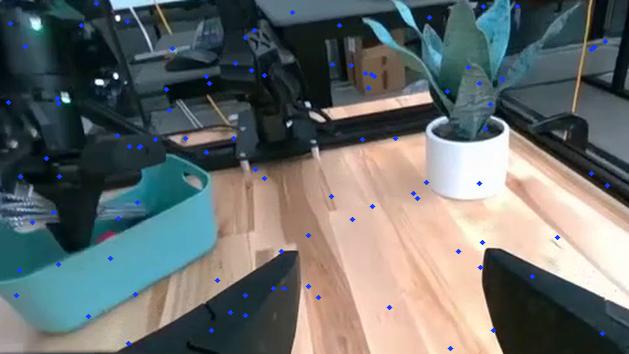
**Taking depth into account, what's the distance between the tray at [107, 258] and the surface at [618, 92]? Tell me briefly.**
About 338.7 cm.

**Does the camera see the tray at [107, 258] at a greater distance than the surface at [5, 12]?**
yep

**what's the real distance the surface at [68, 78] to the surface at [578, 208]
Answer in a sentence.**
My estimate is 50.3 cm.

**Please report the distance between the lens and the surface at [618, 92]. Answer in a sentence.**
The depth is 273.6 cm.

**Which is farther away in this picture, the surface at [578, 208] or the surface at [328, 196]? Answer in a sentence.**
The surface at [328, 196] is farther.

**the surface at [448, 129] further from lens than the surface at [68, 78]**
yep

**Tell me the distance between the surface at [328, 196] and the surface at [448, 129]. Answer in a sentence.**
It comes to 17.0 cm.

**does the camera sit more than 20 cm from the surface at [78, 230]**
yep

